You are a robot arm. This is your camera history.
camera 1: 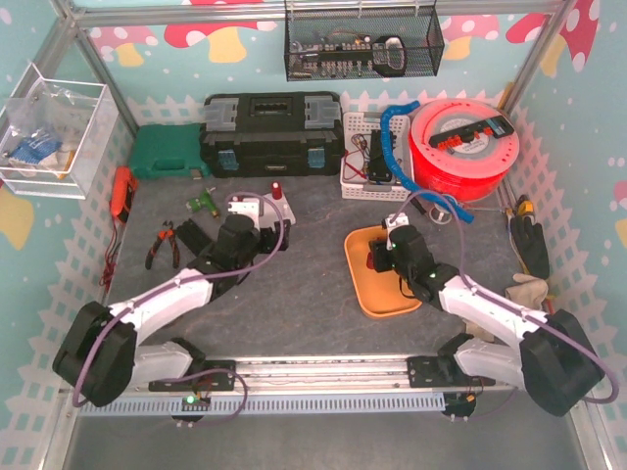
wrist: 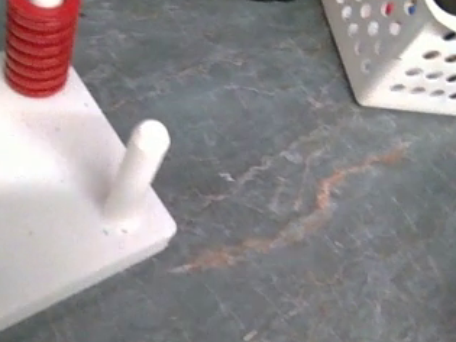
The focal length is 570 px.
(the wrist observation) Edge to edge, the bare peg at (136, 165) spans 14 millimetres.
